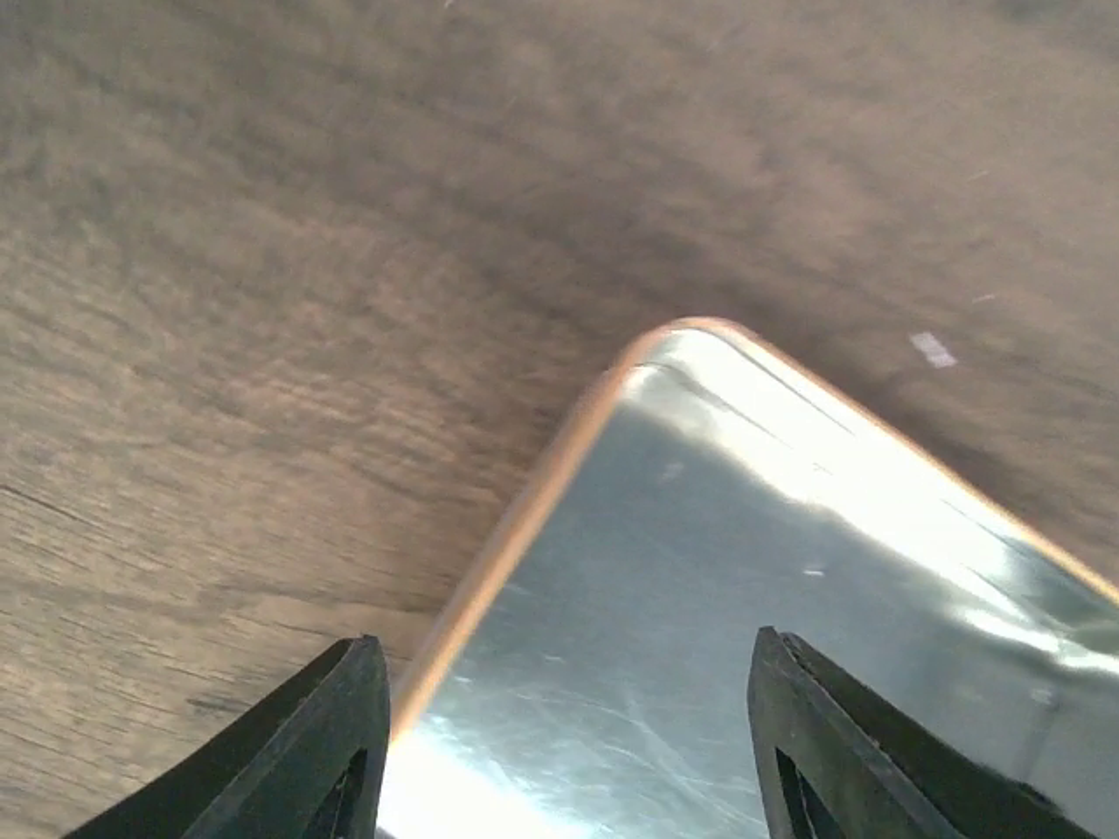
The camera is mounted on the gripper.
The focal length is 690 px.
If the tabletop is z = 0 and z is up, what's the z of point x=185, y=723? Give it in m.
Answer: 0.000m
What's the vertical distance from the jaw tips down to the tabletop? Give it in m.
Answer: 0.110m
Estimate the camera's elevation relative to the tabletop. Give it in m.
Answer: 0.207m
